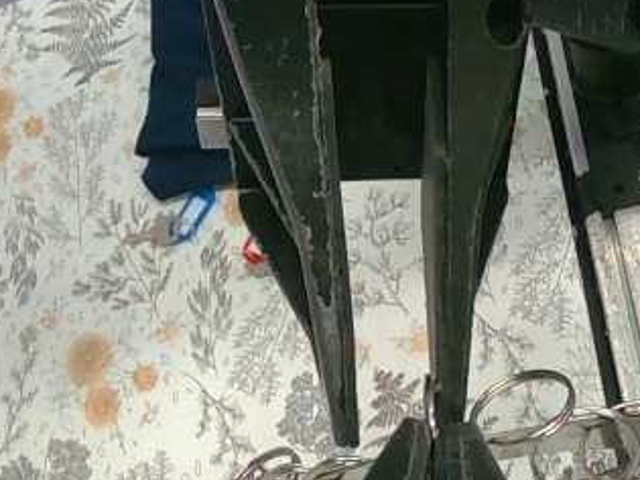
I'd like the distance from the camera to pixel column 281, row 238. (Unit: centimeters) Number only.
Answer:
19.1
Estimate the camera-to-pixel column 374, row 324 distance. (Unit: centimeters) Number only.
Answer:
53.0
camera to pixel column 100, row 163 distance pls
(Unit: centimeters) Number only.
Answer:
69.3
